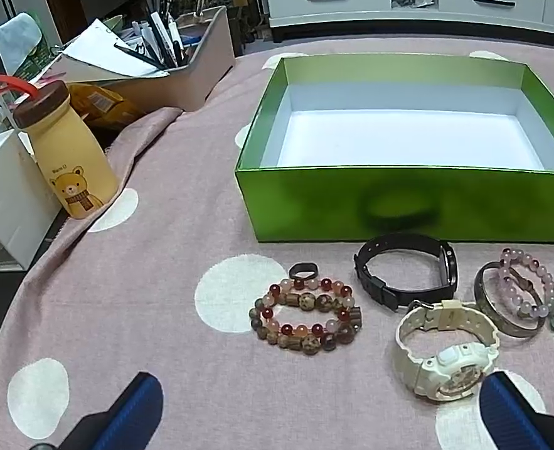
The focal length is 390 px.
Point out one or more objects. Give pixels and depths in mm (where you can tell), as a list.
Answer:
- black watch [408, 268]: 266 mm
- pink bead bracelet [527, 284]
- yellow bear bottle [72, 162]: 342 mm
- small black ring [302, 270]
- pen holder [188, 68]: 455 mm
- empty green box [420, 209]: 255 mm

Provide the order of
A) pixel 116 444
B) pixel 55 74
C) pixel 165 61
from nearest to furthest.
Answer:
pixel 116 444, pixel 55 74, pixel 165 61

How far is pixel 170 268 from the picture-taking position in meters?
0.31

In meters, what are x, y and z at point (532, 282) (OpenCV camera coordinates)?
(0.187, 0.038, 0.236)

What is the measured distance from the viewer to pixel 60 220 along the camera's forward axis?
1.293ft

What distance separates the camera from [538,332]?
0.21 meters

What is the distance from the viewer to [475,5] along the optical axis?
1.51m

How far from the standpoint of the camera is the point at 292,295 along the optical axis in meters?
0.26

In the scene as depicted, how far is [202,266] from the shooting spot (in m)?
0.30

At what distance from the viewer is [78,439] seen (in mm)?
70

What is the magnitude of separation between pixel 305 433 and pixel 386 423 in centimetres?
4.8

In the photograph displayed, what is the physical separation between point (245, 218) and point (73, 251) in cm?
17.8

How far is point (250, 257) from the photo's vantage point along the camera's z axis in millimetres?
301

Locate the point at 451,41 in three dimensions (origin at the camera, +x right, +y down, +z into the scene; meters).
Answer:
(0.286, -0.323, 0.559)

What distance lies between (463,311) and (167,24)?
0.50m

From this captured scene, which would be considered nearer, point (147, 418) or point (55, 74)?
point (147, 418)

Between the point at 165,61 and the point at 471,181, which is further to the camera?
the point at 165,61

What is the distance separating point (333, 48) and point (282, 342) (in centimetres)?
49.8
